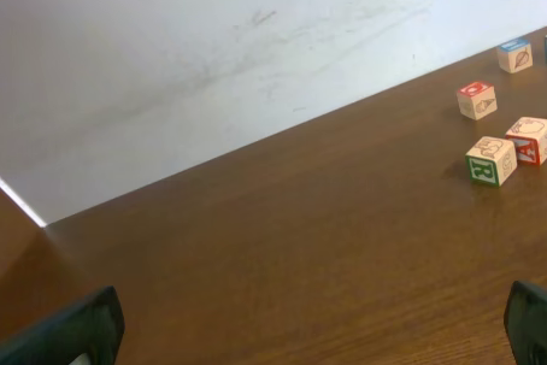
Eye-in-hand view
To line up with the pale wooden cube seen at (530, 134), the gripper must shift right.
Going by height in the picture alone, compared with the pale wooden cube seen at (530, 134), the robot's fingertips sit lower.
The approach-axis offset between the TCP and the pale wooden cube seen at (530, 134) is 25 centimeters.
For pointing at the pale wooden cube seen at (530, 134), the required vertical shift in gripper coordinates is down.
